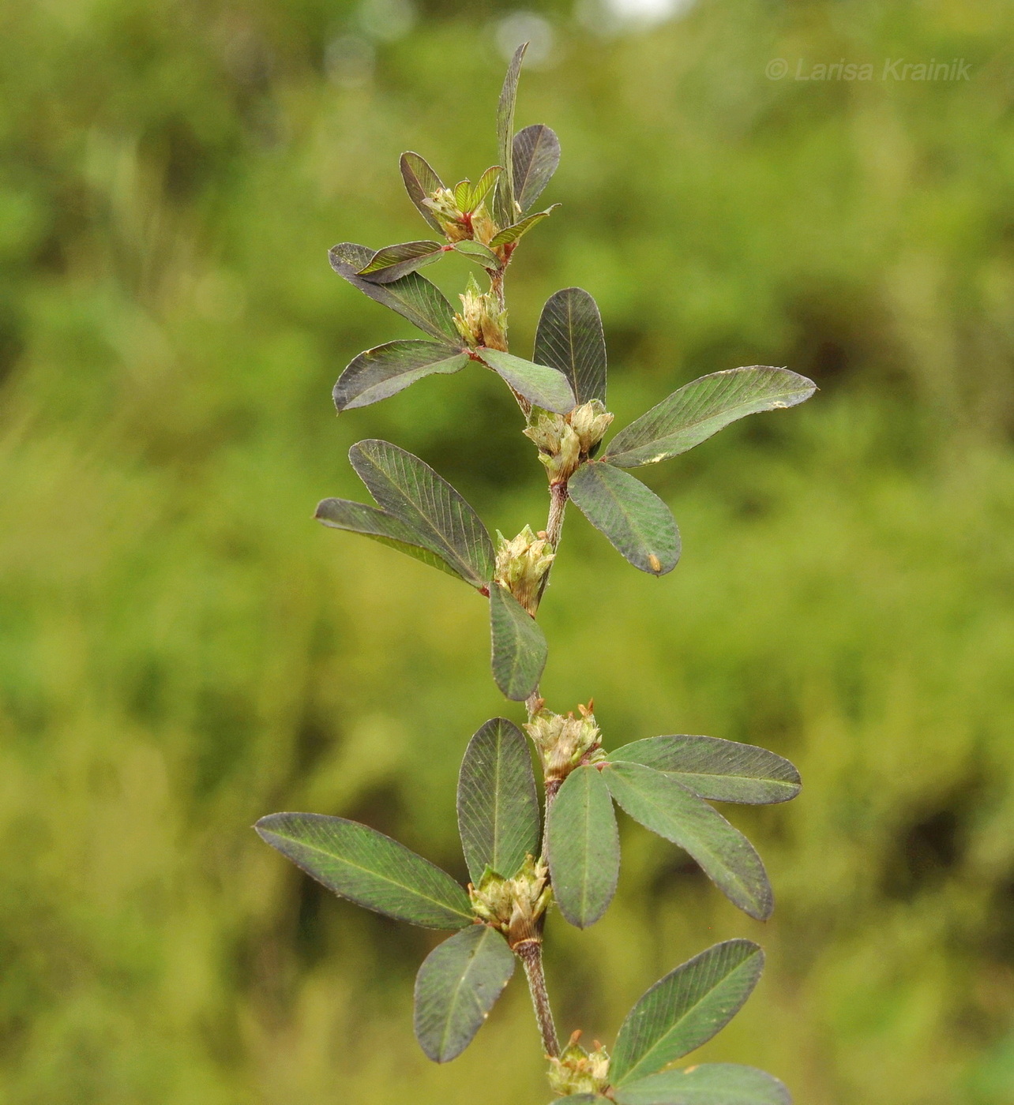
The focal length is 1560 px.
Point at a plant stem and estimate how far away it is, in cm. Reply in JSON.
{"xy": [540, 994], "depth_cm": 9.3}
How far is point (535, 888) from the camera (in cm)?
9.6
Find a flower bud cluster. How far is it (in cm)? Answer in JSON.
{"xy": [568, 438], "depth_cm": 9.9}
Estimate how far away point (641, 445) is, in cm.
10.0
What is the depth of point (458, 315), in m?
0.101
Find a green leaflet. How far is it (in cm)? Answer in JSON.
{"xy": [367, 869], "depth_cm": 9.5}
